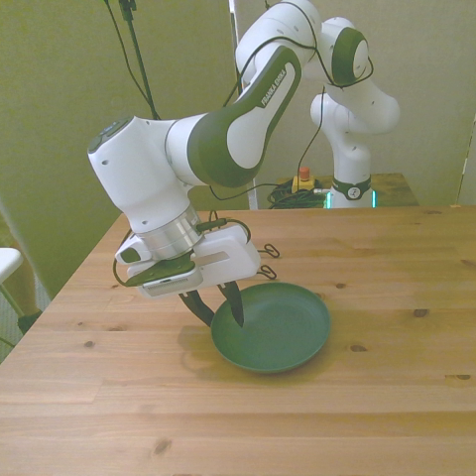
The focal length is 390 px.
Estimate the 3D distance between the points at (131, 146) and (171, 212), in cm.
9.4
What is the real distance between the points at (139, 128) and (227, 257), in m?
0.20
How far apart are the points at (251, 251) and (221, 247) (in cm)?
4.4
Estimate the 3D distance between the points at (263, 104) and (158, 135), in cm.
14.4
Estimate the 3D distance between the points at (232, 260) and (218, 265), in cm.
2.4
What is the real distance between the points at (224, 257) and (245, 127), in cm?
18.3
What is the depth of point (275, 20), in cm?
62.3
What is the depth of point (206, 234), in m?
0.55
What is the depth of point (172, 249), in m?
0.52
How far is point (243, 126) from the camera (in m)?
0.48
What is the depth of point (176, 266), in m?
0.57
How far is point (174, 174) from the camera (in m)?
0.52
